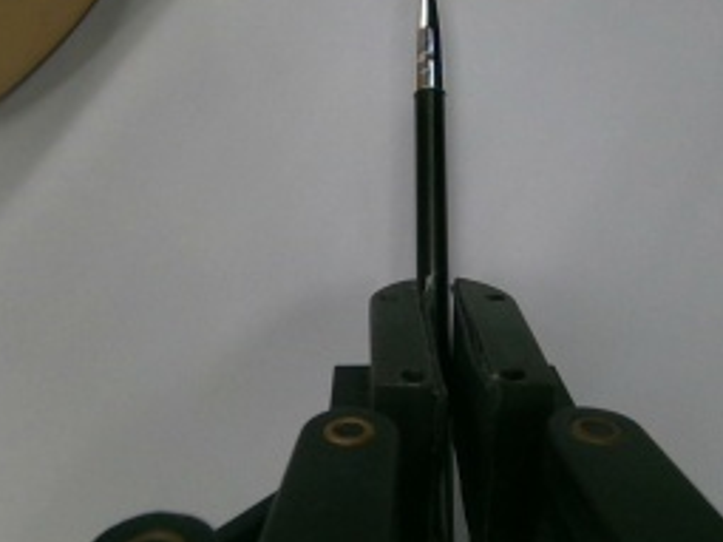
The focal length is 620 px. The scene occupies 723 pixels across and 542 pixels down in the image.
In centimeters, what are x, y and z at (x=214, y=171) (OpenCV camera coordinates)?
(-3.0, -2.0, 12.7)

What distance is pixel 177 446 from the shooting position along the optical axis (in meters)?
0.113

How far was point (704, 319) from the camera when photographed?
111 mm

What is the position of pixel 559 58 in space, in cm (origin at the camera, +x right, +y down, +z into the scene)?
(4.1, -4.4, 12.7)

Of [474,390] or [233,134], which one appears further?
[233,134]

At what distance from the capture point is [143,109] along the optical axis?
0.432ft

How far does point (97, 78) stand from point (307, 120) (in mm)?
47

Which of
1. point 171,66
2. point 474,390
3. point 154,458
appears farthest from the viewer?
point 171,66

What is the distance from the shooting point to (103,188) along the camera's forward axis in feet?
0.419

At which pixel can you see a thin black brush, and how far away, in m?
[429,171], 0.120 m

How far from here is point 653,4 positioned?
129 millimetres

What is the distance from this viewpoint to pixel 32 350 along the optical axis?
0.393 ft

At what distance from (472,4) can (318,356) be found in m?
0.081

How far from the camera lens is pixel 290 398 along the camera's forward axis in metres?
0.113

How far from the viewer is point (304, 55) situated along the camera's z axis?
0.434 feet

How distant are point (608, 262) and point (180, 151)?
0.088m

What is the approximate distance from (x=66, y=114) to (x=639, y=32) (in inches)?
4.77

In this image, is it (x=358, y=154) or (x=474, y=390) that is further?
(x=358, y=154)
